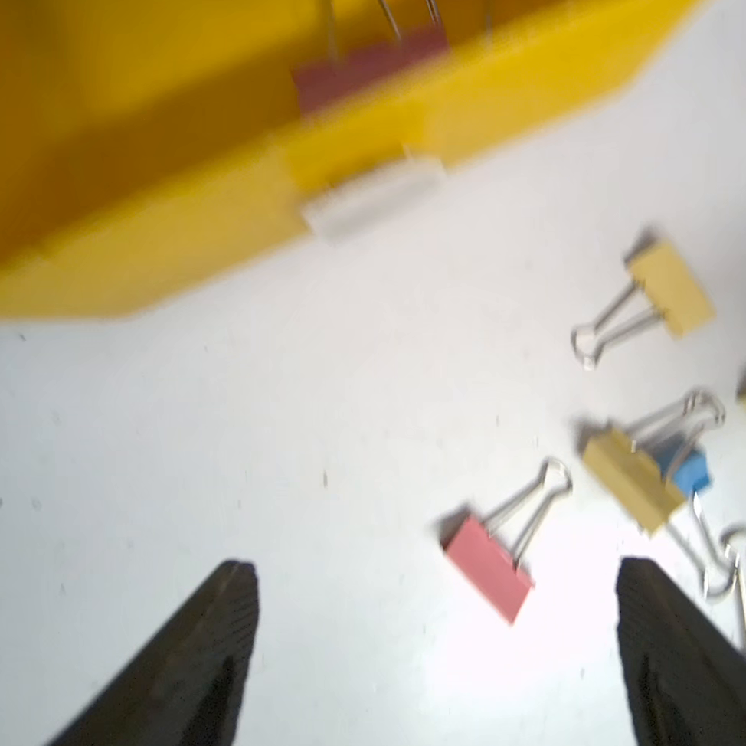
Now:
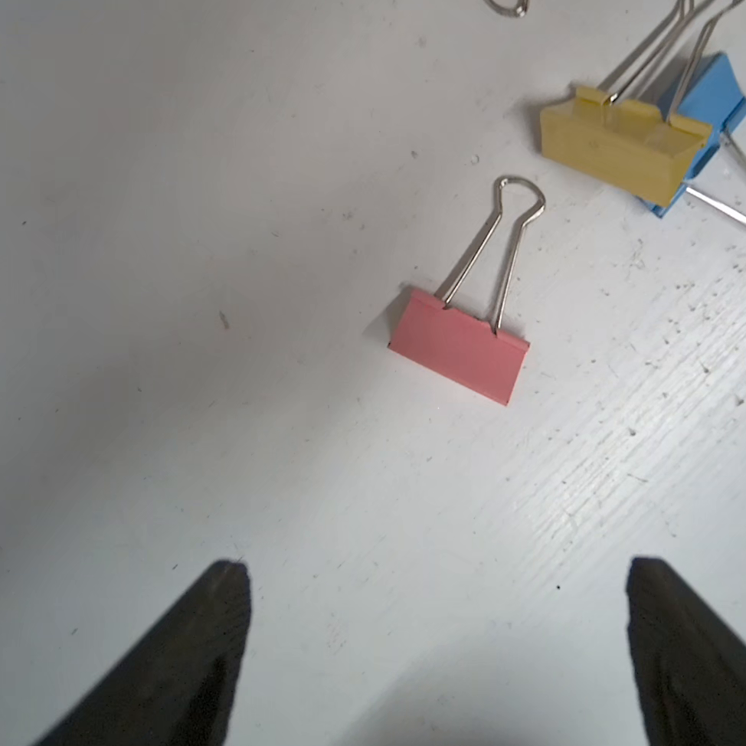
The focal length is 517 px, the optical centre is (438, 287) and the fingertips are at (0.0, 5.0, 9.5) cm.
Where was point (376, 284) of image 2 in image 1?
[442, 498]
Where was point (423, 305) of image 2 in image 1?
[472, 527]
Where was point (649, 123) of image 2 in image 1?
[653, 480]
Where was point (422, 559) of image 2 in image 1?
[404, 719]
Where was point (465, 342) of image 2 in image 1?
[492, 566]
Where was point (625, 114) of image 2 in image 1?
[639, 465]
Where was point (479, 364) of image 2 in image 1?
[497, 585]
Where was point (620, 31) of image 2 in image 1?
[646, 400]
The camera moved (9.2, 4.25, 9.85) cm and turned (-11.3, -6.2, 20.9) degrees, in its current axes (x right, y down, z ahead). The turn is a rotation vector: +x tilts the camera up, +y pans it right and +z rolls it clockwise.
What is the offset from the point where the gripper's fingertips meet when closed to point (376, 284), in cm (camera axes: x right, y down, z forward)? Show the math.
In image 1: (442, 498)
Lens distortion: small
Without the rotation = (442, 498) rotated by (11.3, 6.2, -20.9) degrees = (550, 366)
Disparity in x = 550 - 376 = 174 px
Pixels from centre = 550 - 438 = 112 px
Depth = (focal length * move right - pixels from centre * move ahead) / disparity = (517 * 9.2 - 112 * 9.85) / 174 = (4756.4 - 1103.2) / 174 = 3653.2 / 174 = 21.0 cm
Right of the camera = (x - centre x) * depth / focal length = (376 - 438) * 21.0 / 517 = -2.5 cm
Down from the camera = (y - centre y) * depth / focal length = (284 - 287) * 21.0 / 517 = -0.1 cm
From the fingertips = (right, down, depth) - fingertips = (-2.5, -0.1, 21.0) - (0.0, 5.0, 9.5) = (-2.5, -5.1, 11.5) cm
Between the fingers? no
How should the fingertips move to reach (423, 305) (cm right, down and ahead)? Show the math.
In image 1: (472, 527)
Lens distortion: small
Without the rotation = (472, 527) rotated by (11.3, 6.2, -20.9) degrees = (586, 382)
Disparity in x = 586 - 423 = 163 px
Pixels from centre = 586 - 438 = 148 px
Depth = (focal length * move right - pixels from centre * move ahead) / disparity = (517 * 9.2 - 148 * 9.85) / 163 = (4756.4 - 1457.8) / 163 = 3298.6 / 163 = 20.2 cm
Right of the camera = (x - centre x) * depth / focal length = (423 - 438) * 20.2 / 517 = -0.6 cm
Down from the camera = (y - centre y) * depth / focal length = (305 - 287) * 20.2 / 517 = 0.7 cm
From the fingertips = (right, down, depth) - fingertips = (-0.6, 0.7, 20.2) - (0.0, 5.0, 9.5) = (-0.6, -4.3, 10.7) cm
Between the fingers? no
